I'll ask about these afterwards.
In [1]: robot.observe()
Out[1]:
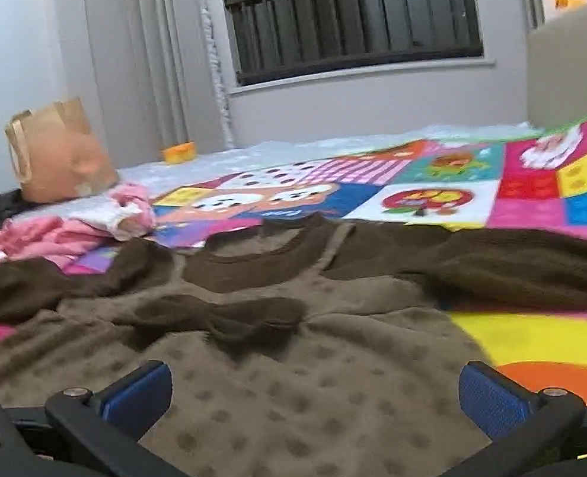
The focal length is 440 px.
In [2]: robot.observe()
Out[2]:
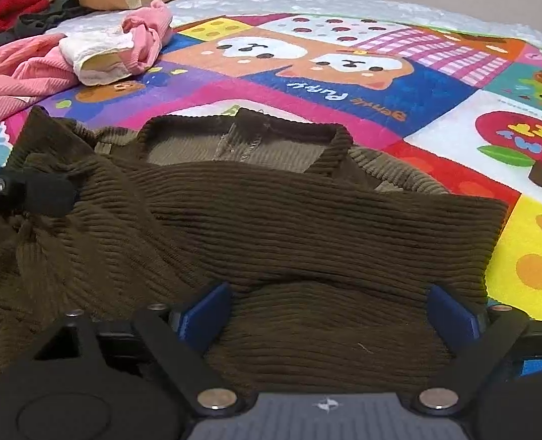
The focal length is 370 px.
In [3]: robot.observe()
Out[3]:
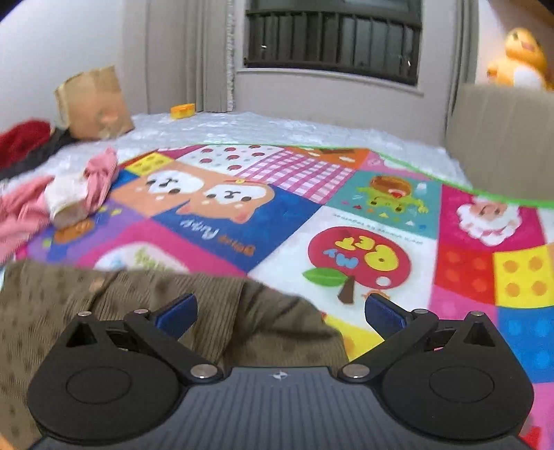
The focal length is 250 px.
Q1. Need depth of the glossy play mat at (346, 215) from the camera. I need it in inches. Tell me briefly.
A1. Maybe 15.4 in.

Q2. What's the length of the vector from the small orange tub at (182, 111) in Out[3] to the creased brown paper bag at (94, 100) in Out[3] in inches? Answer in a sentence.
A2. They're about 17.5 in apart.

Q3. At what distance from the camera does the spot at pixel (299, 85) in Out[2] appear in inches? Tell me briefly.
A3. Estimated at 13.9 in.

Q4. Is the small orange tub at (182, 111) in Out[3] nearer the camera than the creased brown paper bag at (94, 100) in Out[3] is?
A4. No.

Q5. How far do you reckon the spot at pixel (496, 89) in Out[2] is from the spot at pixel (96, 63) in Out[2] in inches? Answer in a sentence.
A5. I'd say 18.2 in.

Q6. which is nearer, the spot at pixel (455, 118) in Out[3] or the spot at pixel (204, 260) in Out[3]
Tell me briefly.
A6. The spot at pixel (204, 260) in Out[3], I think.

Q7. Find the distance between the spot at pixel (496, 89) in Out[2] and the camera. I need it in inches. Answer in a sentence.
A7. The spot at pixel (496, 89) in Out[2] sits about 14.5 in away.

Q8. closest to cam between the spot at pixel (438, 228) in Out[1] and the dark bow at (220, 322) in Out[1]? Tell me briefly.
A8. The dark bow at (220, 322) in Out[1], I think.

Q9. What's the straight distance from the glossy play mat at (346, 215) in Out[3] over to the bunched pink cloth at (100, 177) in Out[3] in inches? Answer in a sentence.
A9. The distance is about 18.6 in.

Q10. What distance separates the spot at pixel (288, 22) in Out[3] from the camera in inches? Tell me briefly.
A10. Maybe 62.8 in.

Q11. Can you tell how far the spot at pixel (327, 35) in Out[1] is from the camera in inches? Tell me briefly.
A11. Estimated at 92.9 in.

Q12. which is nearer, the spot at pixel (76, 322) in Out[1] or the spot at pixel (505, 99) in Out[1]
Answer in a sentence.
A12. The spot at pixel (76, 322) in Out[1] is closer to the camera.

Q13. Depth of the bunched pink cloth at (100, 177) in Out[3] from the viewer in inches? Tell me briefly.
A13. Roughly 16.6 in from the viewpoint.

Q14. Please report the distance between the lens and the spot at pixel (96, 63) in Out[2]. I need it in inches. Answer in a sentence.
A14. The depth is 14.1 in.

